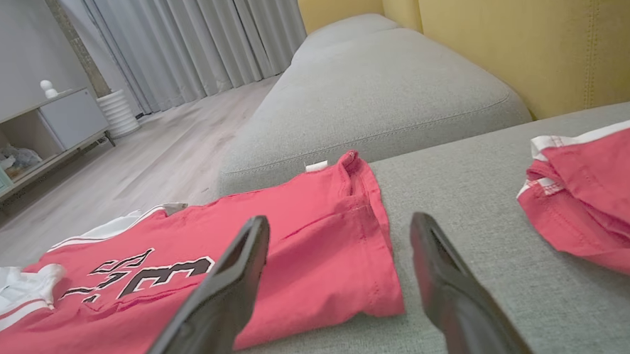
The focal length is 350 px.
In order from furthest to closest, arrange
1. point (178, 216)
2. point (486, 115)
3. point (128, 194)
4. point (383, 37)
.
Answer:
point (128, 194) → point (383, 37) → point (486, 115) → point (178, 216)

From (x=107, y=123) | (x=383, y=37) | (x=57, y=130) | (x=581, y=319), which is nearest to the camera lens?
(x=581, y=319)

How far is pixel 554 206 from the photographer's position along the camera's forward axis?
0.674ft

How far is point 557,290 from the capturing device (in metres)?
0.168

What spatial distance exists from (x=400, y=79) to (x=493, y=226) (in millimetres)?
523

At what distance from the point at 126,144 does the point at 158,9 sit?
1.473 metres

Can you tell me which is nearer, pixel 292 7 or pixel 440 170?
pixel 440 170

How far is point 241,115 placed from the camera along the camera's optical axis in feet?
8.319

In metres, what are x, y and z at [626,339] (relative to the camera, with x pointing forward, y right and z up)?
(0.137, 0.136, -0.071)

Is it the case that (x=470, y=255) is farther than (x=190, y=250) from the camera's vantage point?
No

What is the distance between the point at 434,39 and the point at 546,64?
0.775 m

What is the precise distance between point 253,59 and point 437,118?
11.051 feet

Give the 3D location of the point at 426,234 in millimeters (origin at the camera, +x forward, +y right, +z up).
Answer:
(94, 31, -16)

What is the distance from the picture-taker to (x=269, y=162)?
23.68 inches

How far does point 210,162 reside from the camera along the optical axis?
1798mm

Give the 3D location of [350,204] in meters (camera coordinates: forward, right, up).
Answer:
(0.234, 0.024, -0.019)

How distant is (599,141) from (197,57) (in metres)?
3.897

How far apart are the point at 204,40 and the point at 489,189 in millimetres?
3792

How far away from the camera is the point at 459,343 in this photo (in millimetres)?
68

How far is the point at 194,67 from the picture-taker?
3.713 m

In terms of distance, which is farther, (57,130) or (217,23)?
(217,23)

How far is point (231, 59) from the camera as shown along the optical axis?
364.5 cm

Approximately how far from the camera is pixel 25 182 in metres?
2.131
